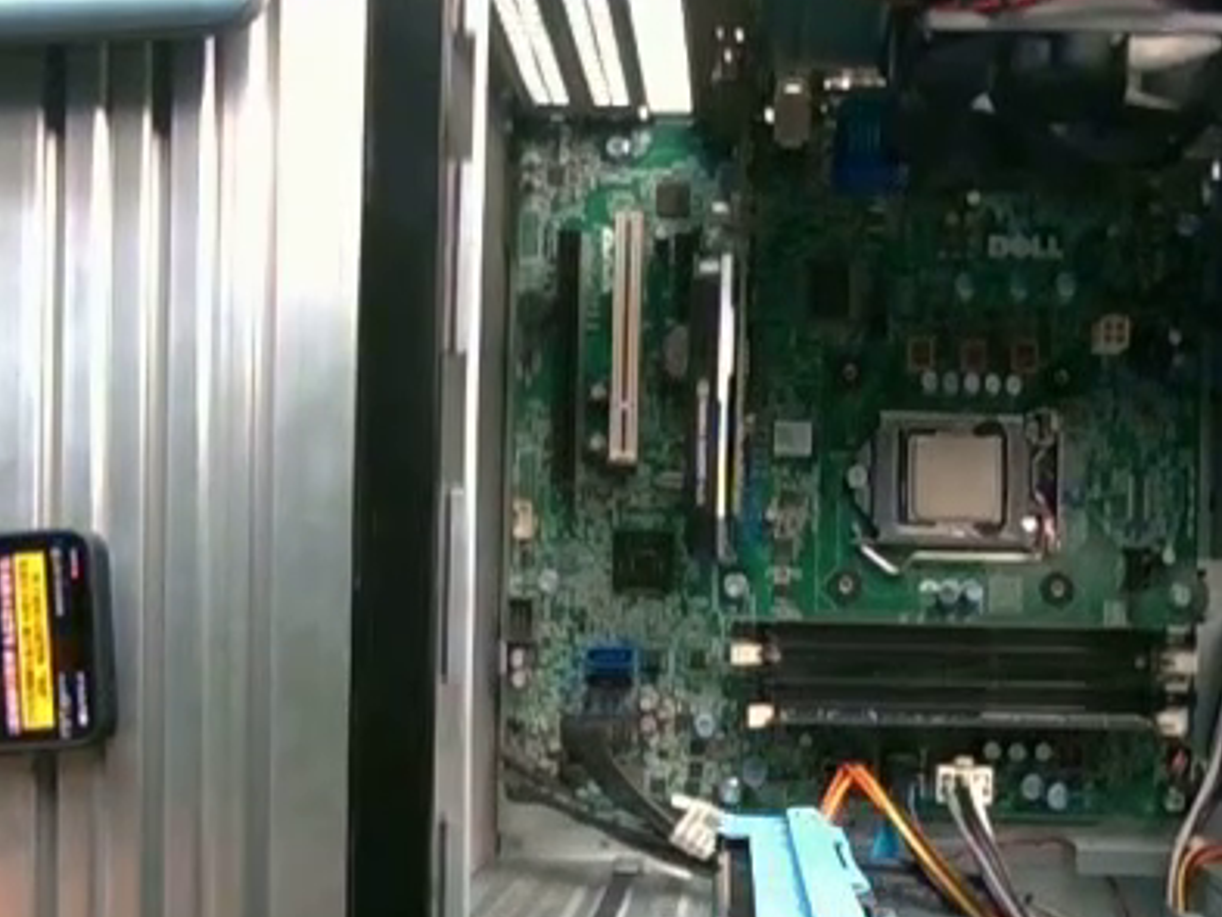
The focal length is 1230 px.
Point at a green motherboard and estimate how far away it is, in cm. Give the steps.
Location: (956, 383)
Edges: (512, 460), (1199, 487)
Span in pixels = sqrt((1199 - 512)^2 + (487 - 460)^2) = 688 px
Actual span ≈ 24.3 cm
Depth = focal length * actual span / span in pixels = 1230 * 24.3 / 688 = 43.4 cm
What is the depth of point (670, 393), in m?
0.433
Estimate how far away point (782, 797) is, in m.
0.433
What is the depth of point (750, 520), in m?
0.435
